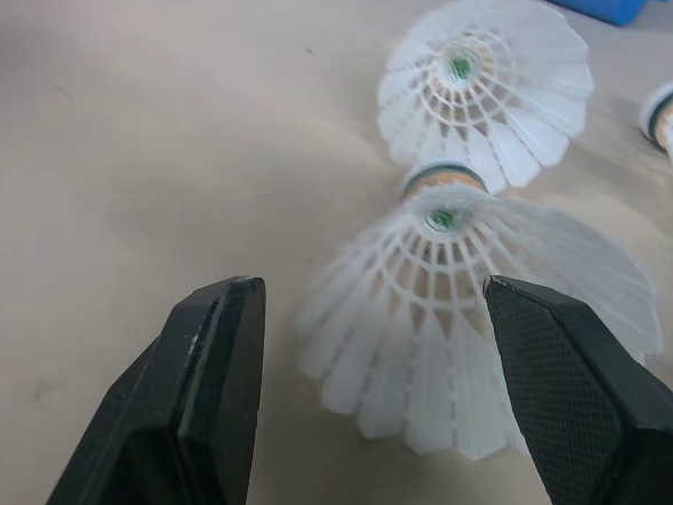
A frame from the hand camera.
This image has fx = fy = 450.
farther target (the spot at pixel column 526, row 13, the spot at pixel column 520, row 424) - the spot at pixel column 526, row 13
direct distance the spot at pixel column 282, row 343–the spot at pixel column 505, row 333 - 5.3 centimeters
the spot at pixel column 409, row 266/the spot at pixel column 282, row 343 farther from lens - the spot at pixel column 409, row 266
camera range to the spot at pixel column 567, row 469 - 6.9 centimeters
